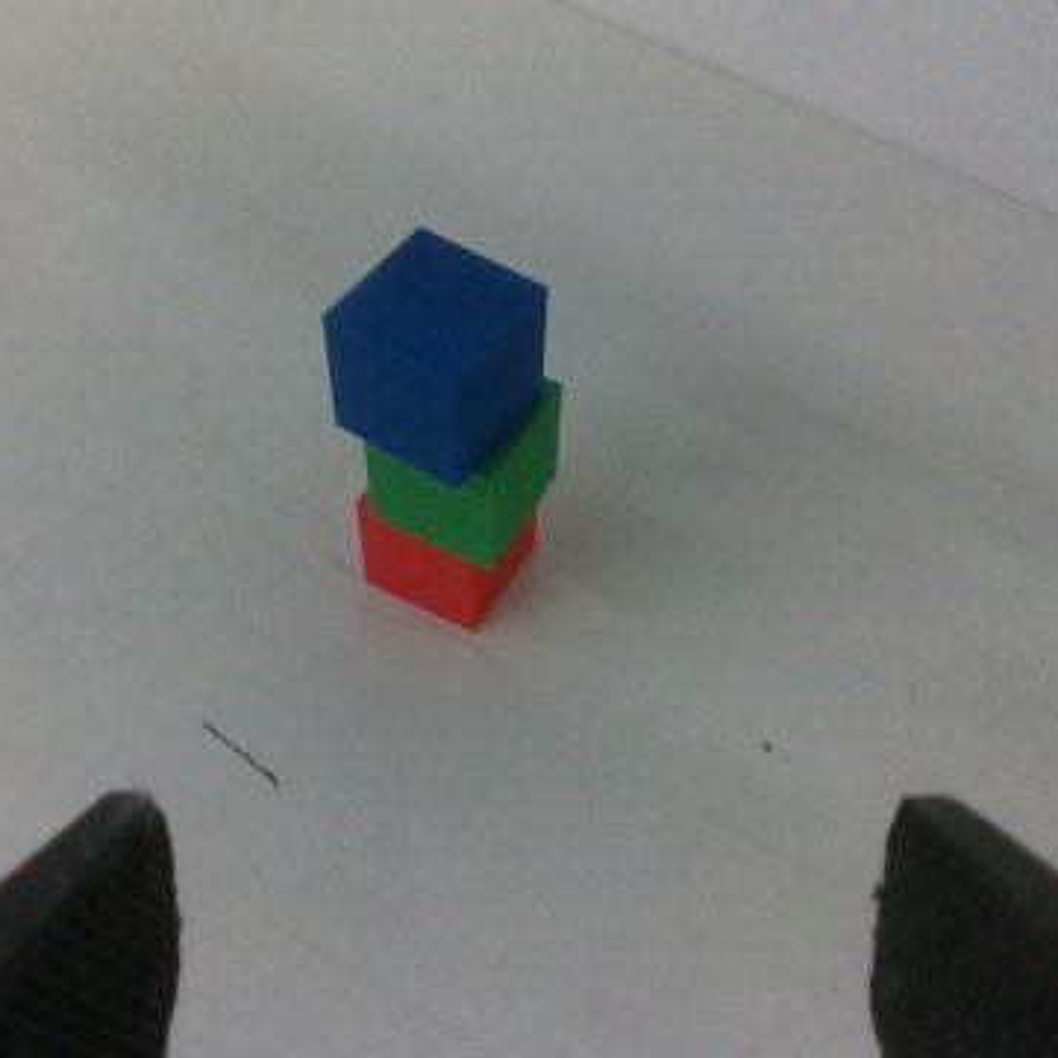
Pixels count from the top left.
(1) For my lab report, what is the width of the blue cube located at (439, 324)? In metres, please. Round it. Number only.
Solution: 0.07
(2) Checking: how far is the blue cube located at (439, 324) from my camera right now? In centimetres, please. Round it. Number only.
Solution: 40
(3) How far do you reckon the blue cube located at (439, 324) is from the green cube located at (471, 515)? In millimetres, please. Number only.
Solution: 75
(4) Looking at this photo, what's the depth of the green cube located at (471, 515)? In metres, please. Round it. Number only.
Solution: 0.45
